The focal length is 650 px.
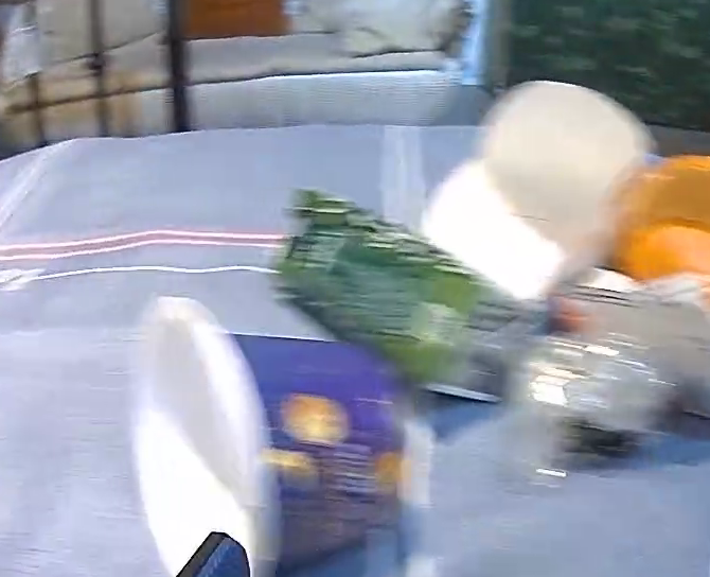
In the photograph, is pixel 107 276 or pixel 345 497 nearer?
pixel 345 497

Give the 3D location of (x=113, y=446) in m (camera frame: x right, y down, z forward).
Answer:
(-0.098, 0.059, 0.242)

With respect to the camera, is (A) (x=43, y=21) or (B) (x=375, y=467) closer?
(B) (x=375, y=467)

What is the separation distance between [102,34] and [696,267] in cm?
183.5

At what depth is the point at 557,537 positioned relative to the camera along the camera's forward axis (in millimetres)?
198

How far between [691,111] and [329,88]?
1.560m

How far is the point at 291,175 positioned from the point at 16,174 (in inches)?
10.13

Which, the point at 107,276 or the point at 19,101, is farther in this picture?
the point at 19,101

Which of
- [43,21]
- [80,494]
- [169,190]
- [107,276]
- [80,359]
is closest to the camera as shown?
[80,494]

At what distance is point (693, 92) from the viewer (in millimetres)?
2154

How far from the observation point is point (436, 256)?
0.829 feet

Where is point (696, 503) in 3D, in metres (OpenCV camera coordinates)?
(0.122, 0.077, 0.203)

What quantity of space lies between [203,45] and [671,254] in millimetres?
1603

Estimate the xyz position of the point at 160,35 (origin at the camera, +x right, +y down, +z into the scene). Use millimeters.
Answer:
(-589, -736, 1750)

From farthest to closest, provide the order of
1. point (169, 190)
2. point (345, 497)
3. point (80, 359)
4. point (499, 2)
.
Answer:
1. point (499, 2)
2. point (169, 190)
3. point (80, 359)
4. point (345, 497)

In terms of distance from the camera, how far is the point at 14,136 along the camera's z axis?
1305 mm

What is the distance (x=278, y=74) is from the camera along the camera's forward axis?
1.377m

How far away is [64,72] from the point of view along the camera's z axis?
150.7cm

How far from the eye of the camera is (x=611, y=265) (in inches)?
11.30

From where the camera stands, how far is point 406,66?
1.396 meters

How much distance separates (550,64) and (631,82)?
311 millimetres

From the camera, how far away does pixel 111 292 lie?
1.124 ft

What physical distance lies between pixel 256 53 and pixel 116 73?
0.352 m
